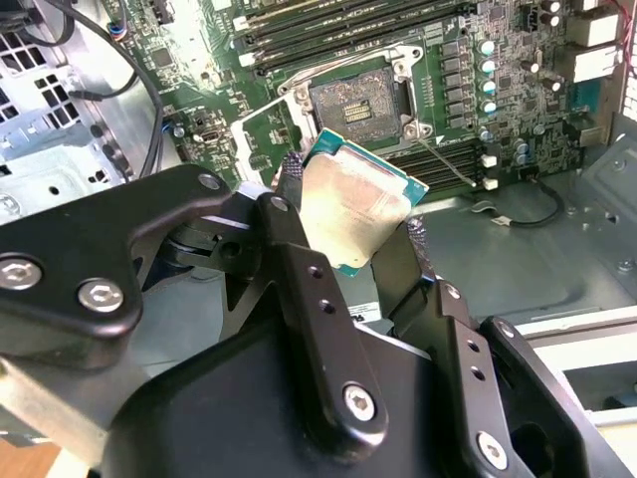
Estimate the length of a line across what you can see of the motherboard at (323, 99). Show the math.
Real size ≈ 30.7 cm
Edges: (162, 99), (598, 99)
Size in pixels = 598 - 162 = 436 px
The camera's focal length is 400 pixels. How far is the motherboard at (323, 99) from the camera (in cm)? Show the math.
Distance = focal length * real size / size in pixels = 400 * 30.7 / 436 = 28.2 cm
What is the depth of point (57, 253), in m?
0.064
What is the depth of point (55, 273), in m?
0.061
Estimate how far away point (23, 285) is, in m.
0.057
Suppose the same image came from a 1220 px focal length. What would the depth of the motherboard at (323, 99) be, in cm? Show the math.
Distance = focal length * real size / size in pixels = 1220 * 30.7 / 436 = 85.9 cm
